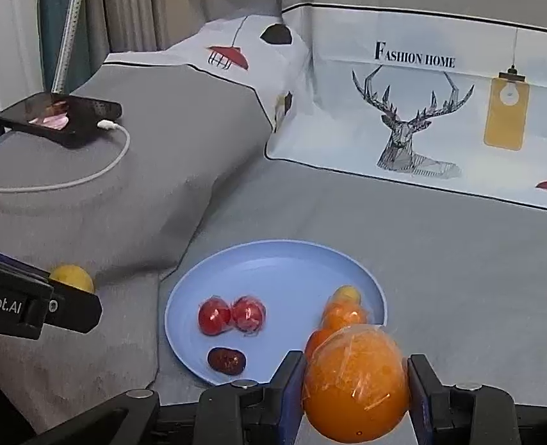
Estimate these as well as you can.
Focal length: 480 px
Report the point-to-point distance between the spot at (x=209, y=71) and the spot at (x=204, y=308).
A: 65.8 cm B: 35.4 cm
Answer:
B: 35.4 cm
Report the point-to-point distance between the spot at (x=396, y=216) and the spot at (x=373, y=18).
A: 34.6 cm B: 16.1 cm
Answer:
A: 34.6 cm
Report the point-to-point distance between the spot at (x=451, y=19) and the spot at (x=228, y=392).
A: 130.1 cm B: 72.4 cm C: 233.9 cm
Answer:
B: 72.4 cm
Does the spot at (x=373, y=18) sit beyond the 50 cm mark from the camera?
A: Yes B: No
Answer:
A: Yes
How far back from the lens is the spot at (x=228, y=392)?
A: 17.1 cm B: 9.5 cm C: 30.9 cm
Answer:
B: 9.5 cm
